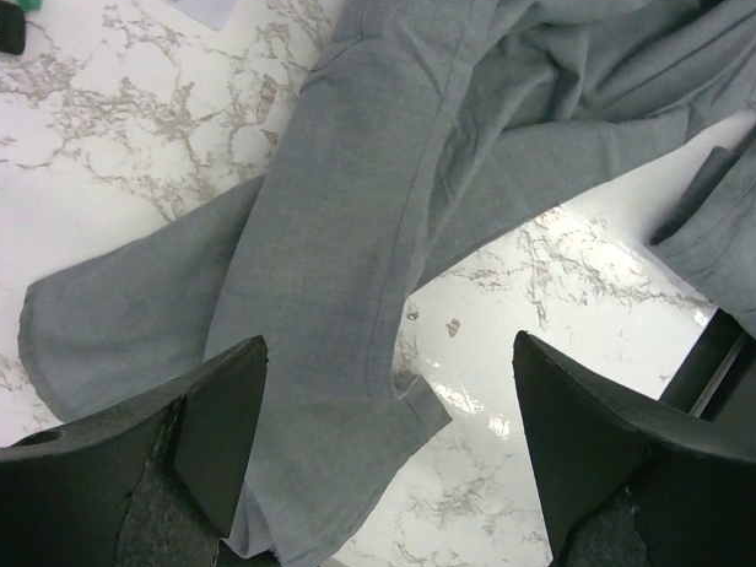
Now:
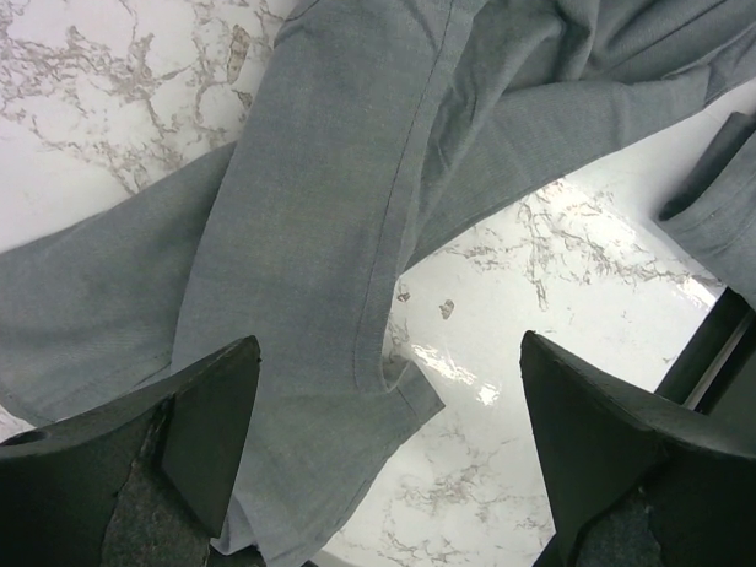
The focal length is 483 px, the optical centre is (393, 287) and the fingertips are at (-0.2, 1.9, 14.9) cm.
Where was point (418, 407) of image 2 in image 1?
[426, 420]
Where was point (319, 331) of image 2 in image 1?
[336, 343]
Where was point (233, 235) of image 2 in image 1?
[260, 256]
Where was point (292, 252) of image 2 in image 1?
[313, 272]
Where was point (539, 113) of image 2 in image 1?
[535, 149]
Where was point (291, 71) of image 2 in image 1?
[315, 114]
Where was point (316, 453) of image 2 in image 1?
[330, 461]
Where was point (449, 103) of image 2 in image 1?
[454, 141]
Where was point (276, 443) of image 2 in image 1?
[294, 451]
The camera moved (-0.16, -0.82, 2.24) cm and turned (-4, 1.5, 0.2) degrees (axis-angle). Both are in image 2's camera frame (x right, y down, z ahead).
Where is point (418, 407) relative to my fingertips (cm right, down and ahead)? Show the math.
In image 1: (426, 420)
Lens distortion: small
With the camera's turn undone = (426, 420) rotated by (4, -1.5, -0.2) degrees = (413, 384)
Disparity in y = 384 - 407 = -23 px
Pixels from centre = 384 - 287 = 97 px
Depth = (focal length · move down - pixels from centre · move ahead) / disparity = (483 · (-0.82) - 97 · 2.24) / (-23) = (-396.06 - 217.28) / (-23) = -613.34 / (-23) = 26.7 cm
Right of the camera = (x - centre x) · depth / focal length = (418 - 393) · 26.7 / 483 = 1.4 cm
Down from the camera = (y - centre y) · depth / focal length = (407 - 287) · 26.7 / 483 = 6.6 cm
From the fingertips = (right, down, depth) - fingertips = (1.4, 6.6, 26.7) - (-0.2, 1.9, 14.9) = (1.6, 4.7, 11.8) cm
Would closing now pinch that exact spot? no
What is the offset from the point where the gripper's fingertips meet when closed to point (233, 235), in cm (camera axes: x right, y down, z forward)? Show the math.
In image 1: (260, 256)
Lens distortion: small, but the point shifts too little to triangulate reliably
Depth by eye ≈ 21.4 cm
Right of the camera = (x - centre x) · depth / focal length = (233 - 393) · 21.4 / 483 = -7.1 cm
Down from the camera = (y - centre y) · depth / focal length = (235 - 287) · 21.4 / 483 = -2.3 cm
From the fingertips = (right, down, depth) - fingertips = (-7.1, -2.3, 21.4) - (-0.2, 1.9, 14.9) = (-6.9, -4.2, 6.5) cm
Would closing now pinch that exact spot? no
